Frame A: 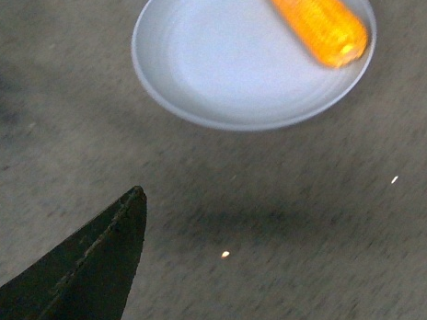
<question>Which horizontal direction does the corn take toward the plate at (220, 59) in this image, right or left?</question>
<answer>Left.</answer>
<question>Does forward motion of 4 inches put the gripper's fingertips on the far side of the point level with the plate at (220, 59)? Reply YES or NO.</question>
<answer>NO.</answer>
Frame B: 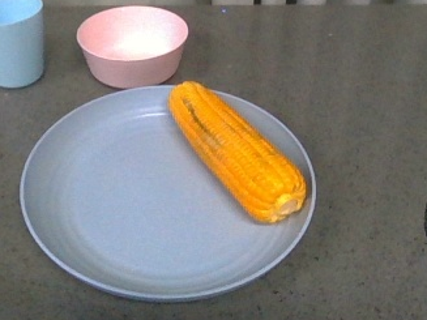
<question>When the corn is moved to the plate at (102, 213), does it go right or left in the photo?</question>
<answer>Left.</answer>
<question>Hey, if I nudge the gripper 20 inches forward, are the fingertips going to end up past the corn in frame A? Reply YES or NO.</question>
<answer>YES.</answer>
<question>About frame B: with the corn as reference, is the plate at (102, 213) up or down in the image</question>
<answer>Down.</answer>
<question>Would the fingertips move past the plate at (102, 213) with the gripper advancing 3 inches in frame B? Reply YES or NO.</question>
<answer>NO.</answer>
